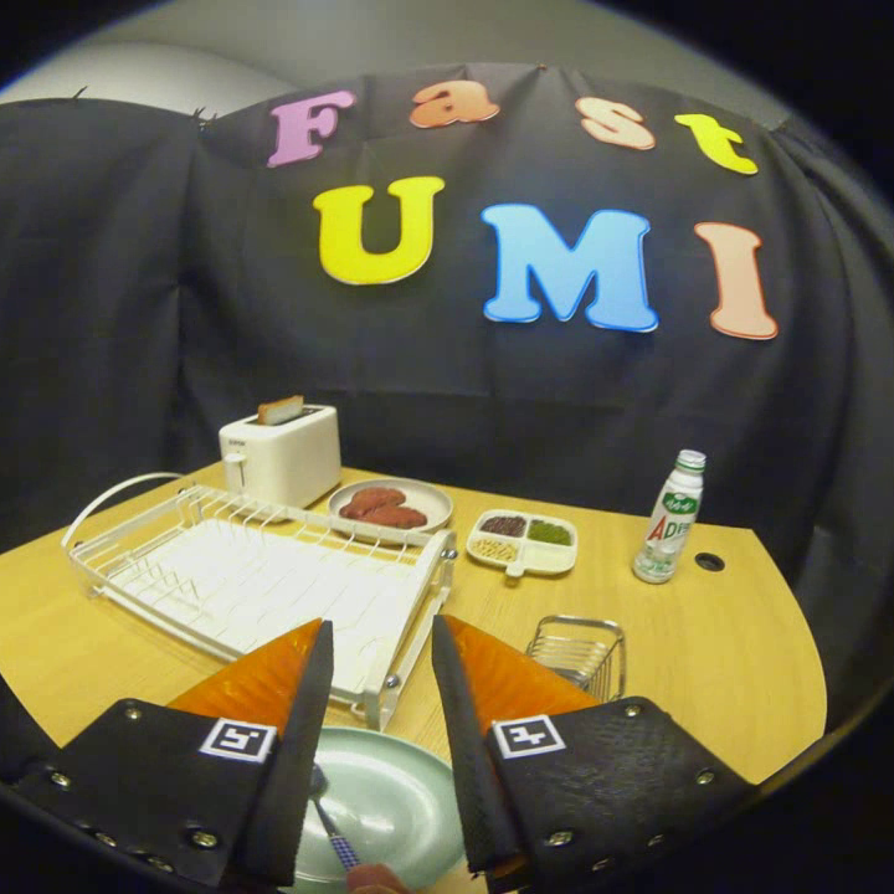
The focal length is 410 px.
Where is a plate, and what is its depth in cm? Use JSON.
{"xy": [428, 501], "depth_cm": 69.6}
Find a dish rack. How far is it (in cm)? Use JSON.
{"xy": [230, 566], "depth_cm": 47.2}
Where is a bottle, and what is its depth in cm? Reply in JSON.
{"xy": [671, 519], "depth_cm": 41.3}
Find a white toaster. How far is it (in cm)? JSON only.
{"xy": [279, 457], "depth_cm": 59.0}
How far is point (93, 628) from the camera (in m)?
0.335
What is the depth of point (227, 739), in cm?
5.9
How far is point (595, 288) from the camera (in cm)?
64.3
